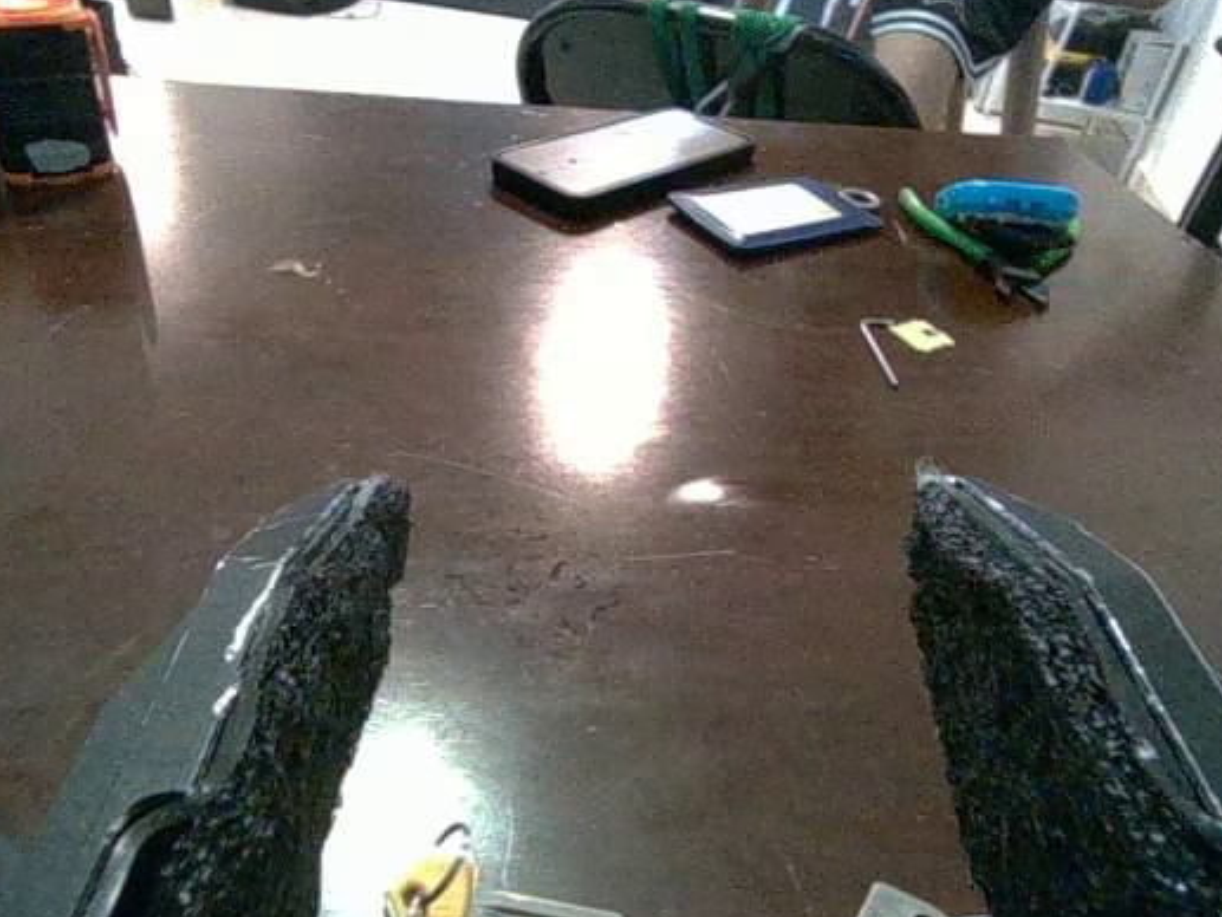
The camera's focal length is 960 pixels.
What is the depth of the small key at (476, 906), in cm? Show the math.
Real size ~ 4.3 cm
Edges: (386, 906), (582, 906)
Size in the image = 582 - 386 = 196 px
Depth = focal length * real size / size in the image = 960 * 4.3 / 196 = 21.1 cm
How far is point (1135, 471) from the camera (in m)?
0.369
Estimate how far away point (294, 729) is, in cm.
8.0
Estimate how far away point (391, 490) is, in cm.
10.9
